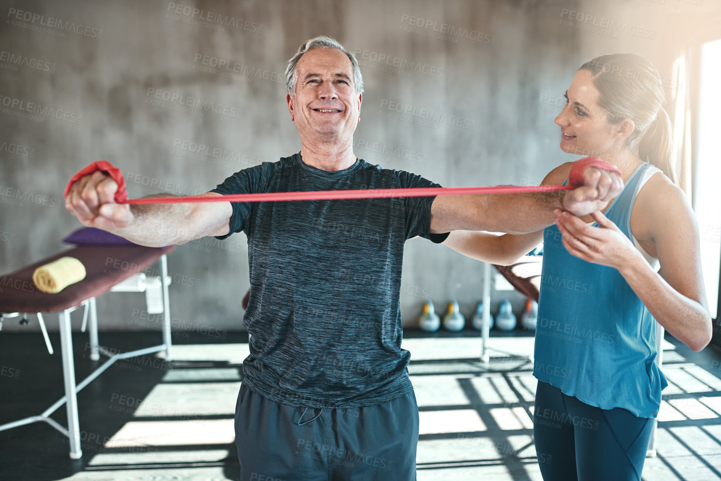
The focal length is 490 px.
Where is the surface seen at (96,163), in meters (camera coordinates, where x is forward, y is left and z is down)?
(0.87, 0.48, -0.14)

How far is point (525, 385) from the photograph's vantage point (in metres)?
3.07

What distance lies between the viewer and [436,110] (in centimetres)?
396

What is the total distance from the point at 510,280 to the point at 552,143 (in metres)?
1.99

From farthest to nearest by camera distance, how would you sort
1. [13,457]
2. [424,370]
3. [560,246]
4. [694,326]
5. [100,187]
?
[424,370] > [13,457] > [560,246] > [694,326] > [100,187]

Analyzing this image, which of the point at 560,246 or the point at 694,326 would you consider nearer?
the point at 694,326

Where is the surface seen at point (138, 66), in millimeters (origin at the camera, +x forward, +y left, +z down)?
(3723, 1698, -1337)

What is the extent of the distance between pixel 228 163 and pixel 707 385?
366cm

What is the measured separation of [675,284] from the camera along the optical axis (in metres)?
1.07

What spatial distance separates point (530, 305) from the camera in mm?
4078

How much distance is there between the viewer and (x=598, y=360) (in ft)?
3.91

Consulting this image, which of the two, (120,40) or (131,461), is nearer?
(131,461)

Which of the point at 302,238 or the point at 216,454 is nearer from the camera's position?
the point at 302,238

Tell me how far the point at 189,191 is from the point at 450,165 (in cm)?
212

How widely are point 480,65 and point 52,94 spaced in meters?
3.35

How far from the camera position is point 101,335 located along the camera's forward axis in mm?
3912

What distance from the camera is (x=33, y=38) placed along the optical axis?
143 inches

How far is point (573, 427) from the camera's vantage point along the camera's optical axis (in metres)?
1.28

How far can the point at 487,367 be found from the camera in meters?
3.36

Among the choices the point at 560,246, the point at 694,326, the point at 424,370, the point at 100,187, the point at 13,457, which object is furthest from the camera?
the point at 424,370

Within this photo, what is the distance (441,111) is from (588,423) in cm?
315

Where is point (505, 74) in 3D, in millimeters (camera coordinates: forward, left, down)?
(3939, -1179, -1344)

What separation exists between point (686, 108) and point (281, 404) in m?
3.60
